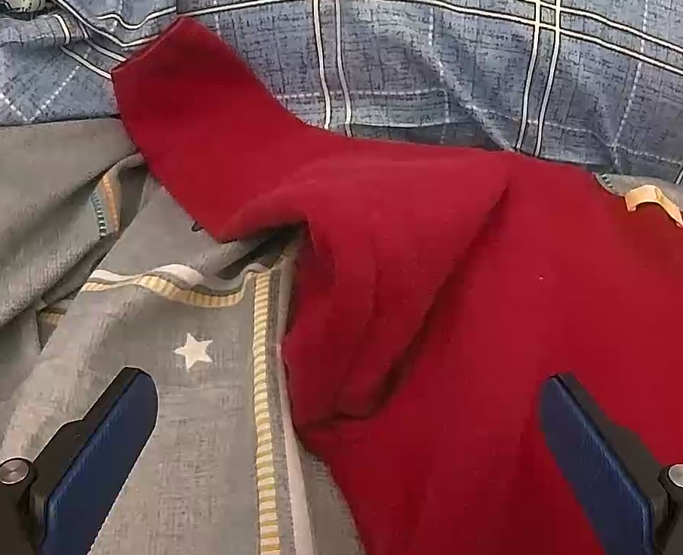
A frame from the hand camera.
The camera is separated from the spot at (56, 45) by 10 in.
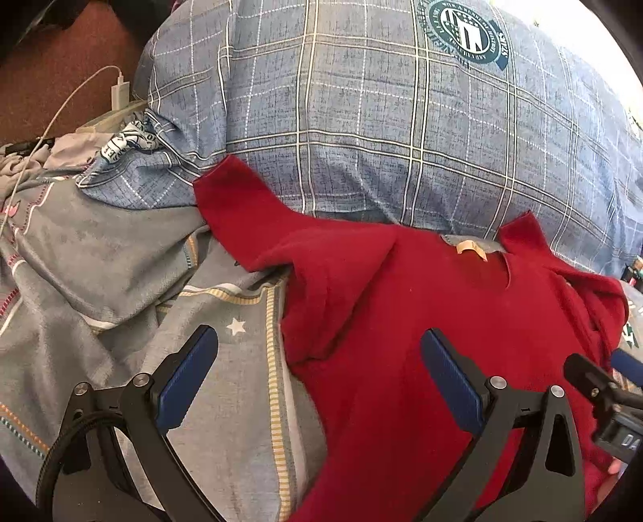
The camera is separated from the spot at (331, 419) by 6 in.
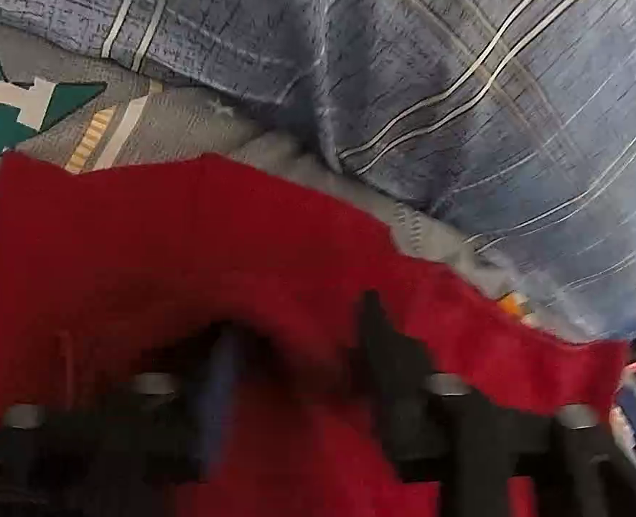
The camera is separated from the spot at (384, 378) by 3 in.
